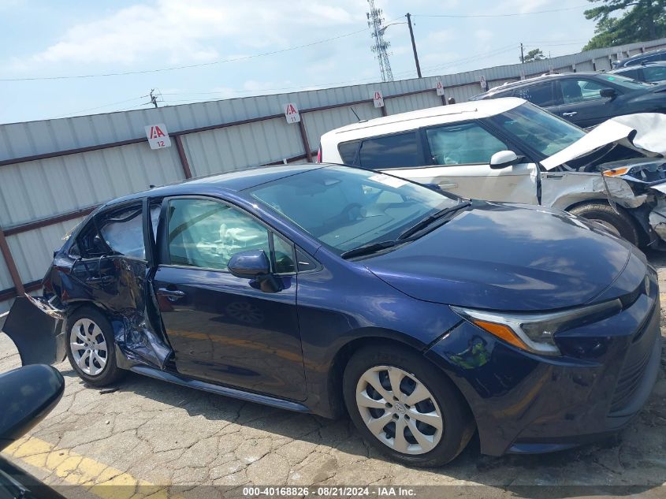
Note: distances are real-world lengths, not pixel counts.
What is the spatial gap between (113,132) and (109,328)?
7314 mm

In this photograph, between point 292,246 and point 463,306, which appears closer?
point 463,306

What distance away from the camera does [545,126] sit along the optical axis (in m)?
6.19

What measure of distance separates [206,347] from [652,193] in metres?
3.88

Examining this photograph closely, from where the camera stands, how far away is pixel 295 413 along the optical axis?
3865mm

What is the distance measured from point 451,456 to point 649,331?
45.7 inches

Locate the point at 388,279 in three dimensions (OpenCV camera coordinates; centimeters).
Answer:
(29, 15, 295)

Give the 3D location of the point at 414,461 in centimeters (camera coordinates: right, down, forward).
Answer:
(42, 109, 296)

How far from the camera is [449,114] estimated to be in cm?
621

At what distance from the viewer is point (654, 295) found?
304cm

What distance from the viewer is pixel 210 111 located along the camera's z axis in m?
12.7

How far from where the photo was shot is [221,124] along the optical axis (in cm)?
1271

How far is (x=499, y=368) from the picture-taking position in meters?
2.59

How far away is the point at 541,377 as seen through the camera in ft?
8.35

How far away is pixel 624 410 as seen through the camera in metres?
2.65

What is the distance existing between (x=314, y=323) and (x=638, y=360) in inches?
63.3

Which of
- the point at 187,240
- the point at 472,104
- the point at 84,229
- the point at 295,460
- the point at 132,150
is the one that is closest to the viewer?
the point at 295,460

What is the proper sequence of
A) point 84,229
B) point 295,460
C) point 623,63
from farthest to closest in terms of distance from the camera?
point 623,63 → point 84,229 → point 295,460

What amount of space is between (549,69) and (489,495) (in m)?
28.3

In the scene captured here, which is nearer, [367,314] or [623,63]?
[367,314]

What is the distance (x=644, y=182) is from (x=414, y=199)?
224cm

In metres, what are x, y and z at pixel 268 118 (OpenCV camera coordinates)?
(-1.54, -3.12, 13.72)

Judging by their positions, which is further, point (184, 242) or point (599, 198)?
point (599, 198)
